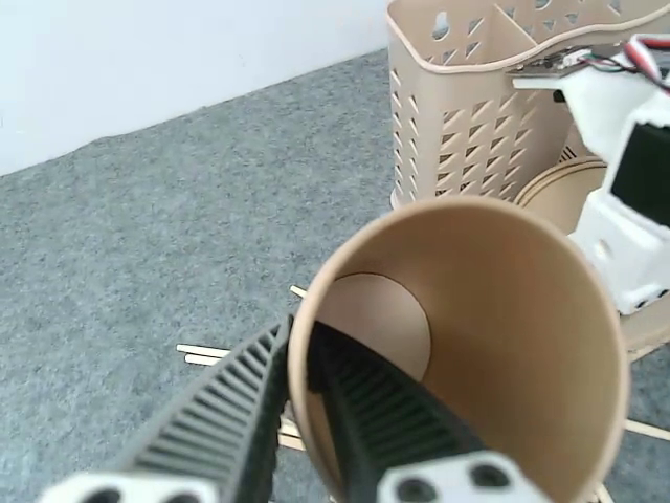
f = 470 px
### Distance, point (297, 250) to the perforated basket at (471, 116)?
Roughly 6.8 inches

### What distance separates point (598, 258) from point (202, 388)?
Roughly 6.5 inches

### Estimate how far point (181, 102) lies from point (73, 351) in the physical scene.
Roughly 10.3 inches

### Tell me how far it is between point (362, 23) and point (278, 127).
Roughly 5.6 inches

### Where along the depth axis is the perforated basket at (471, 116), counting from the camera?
Roughly 10.0 inches

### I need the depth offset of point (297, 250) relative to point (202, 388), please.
Roughly 10.6 inches

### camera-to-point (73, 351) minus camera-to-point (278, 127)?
Roughly -4.3 inches

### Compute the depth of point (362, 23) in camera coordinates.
Roughly 19.0 inches

